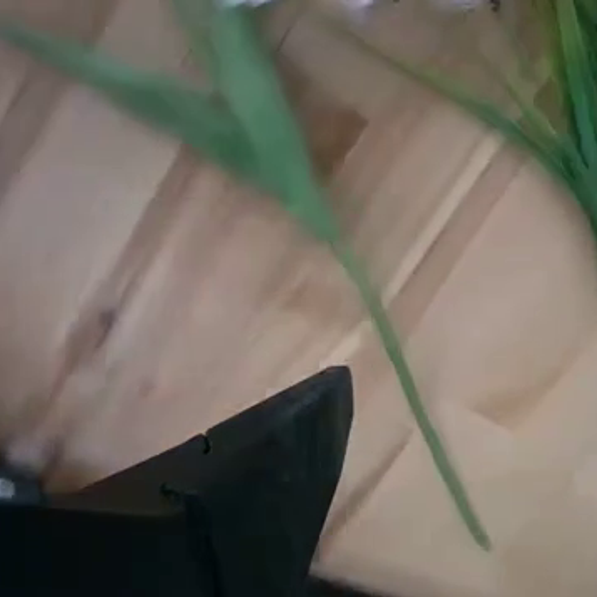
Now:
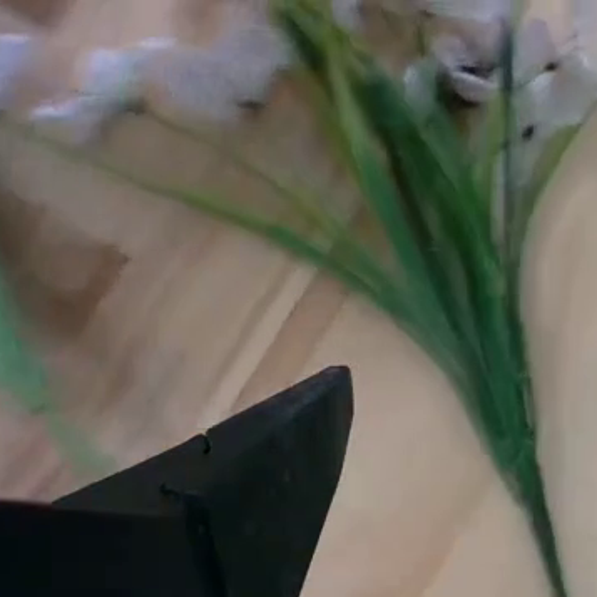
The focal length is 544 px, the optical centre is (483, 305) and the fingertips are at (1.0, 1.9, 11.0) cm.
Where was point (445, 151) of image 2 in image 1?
out of view
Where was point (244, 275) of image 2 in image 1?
[451, 138]
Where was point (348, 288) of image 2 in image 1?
[528, 153]
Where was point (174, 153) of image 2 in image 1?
[415, 34]
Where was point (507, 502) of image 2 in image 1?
out of view
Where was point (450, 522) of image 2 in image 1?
[574, 346]
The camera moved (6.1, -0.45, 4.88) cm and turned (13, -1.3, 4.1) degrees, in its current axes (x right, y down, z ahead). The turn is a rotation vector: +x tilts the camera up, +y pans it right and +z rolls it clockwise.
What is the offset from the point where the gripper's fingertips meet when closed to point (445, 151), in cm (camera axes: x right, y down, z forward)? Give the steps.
Match in image 1: out of view, so can't triangulate
Depth: about 16.7 cm
Right of the camera = (x - centre x) * depth / focal length = (445 - 483) * 16.7 / 544 = -1.2 cm
Down from the camera = (y - centre y) * depth / focal length = (151 - 305) * 16.7 / 544 = -4.7 cm
From the fingertips = (right, down, depth) - fingertips = (-1.2, -4.7, 16.7) - (1.0, 1.9, 11.0) = (-2.2, -6.6, 5.7) cm
If I closed now, would that point be between the fingertips? no
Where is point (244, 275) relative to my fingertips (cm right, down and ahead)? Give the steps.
Match in image 1: (451, 138)
Lens distortion: small
With the camera's turn undone = (451, 138) rotated by (-13, 1.3, -4.1) degrees = (457, 268)
Disparity in x = 457 - 244 = 213 px
Pixels from centre = 457 - 483 = -26 px
Depth = (focal length * move right - pixels from centre * move ahead) / disparity = (544 * 6.1 - (-26) * 4.88) / 213 = (3318.4 - (-126.88)) / 213 = 3445.28 / 213 = 16.2 cm
Right of the camera = (x - centre x) * depth / focal length = (244 - 483) * 16.2 / 544 = -7.1 cm
Down from the camera = (y - centre y) * depth / focal length = (275 - 305) * 16.2 / 544 = -0.9 cm
From the fingertips = (right, down, depth) - fingertips = (-7.1, -0.9, 16.2) - (1.0, 1.9, 11.0) = (-8.1, -2.8, 5.2) cm
If I closed now, would that point be between the fingertips? no
